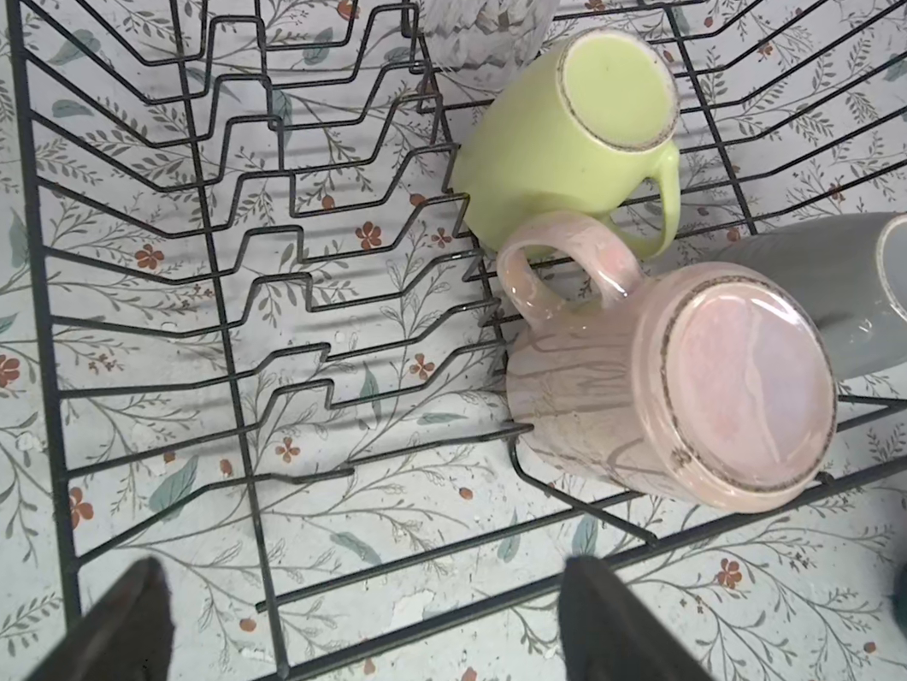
Calculate the gripper-frame translation, excluding approach, that aligns the gripper with the yellow-green mug @ (572, 137).
Answer: 3.4 inches to the right; 0.9 inches up.
would 6.7 inches of forward travel leave the gripper short of the pale pink tumbler
Yes or no?
Answer: No.
Tell me how far the end effector's fingertips are from the grey mug @ (880, 276).
Answer: 10.5 inches.
How far forward until the jaws are level with the yellow-green mug @ (572, 137)?
Answer: 6.9 inches.
how far do the fingers have to go forward to get to the dish rack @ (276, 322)
Answer: 8.7 inches.
Does the hand's line of travel pass the pale pink tumbler at a distance of 2 inches or less? Yes or no?
Answer: No.
side-to-side offset of the dish rack from fingertips
Answer: 2.0 inches to the left.
